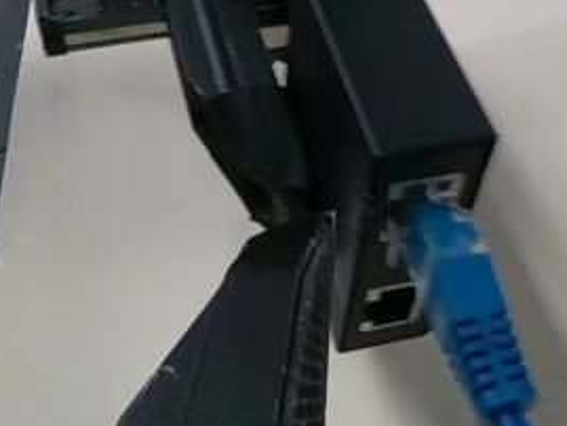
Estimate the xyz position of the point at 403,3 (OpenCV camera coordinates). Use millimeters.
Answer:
(20, -35, 137)

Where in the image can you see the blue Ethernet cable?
(479, 332)

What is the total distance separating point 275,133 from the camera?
5.64 inches

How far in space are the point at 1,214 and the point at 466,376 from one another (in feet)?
0.76

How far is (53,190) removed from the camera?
31.4cm

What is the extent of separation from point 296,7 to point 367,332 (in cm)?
6.0

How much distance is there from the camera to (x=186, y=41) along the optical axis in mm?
154

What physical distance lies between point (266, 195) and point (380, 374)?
10.5cm

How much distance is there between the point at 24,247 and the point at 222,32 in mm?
171

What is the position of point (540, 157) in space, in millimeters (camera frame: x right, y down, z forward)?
(85, -18, 268)

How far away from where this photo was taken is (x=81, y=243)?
0.29 metres

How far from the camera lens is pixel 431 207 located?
0.13 metres

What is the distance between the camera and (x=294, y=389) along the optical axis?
0.221 ft

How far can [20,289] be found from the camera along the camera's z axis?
0.29 m

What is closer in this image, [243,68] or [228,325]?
[228,325]

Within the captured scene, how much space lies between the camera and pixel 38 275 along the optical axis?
28.9 centimetres
